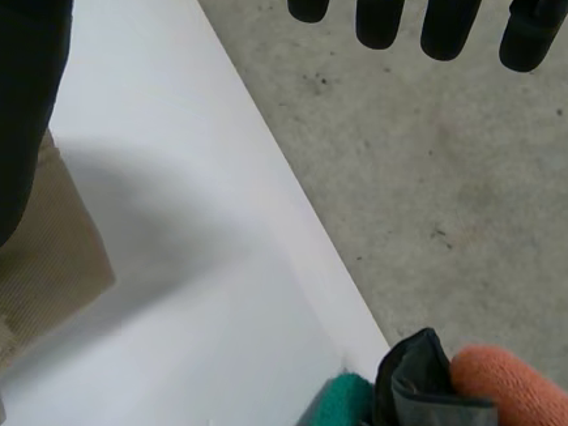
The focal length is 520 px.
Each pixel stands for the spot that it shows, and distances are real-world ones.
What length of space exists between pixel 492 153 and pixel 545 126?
54 mm

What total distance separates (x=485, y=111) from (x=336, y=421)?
14.65 inches

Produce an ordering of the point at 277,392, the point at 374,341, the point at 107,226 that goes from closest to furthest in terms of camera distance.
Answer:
the point at 107,226 → the point at 277,392 → the point at 374,341

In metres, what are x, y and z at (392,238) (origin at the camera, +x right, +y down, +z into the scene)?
(0.118, 0.028, 0.559)

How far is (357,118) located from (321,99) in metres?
0.043

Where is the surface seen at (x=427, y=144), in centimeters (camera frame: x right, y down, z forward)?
(14.9, -7.1, 53.5)

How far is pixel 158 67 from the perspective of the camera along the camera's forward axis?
1.207 feet

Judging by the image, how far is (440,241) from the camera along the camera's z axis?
21.54 inches

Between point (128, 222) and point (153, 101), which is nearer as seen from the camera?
point (128, 222)

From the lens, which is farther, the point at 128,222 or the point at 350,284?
the point at 350,284

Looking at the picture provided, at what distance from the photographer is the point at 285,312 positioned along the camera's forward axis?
1.152 feet

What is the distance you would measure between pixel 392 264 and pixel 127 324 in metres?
0.402

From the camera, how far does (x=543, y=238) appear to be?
0.520 metres

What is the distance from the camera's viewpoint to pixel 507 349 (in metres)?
0.547

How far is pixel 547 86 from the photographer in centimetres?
49.8

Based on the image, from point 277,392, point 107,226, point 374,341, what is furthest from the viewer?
point 374,341

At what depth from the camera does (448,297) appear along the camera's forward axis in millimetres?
554

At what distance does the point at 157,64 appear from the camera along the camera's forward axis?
0.367 m

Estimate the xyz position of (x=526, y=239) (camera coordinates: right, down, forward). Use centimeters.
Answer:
(24.9, 2.7, 52.4)

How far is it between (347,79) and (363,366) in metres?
0.292

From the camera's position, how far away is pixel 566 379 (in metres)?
0.536

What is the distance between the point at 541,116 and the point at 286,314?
0.335 meters

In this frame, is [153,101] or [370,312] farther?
[370,312]
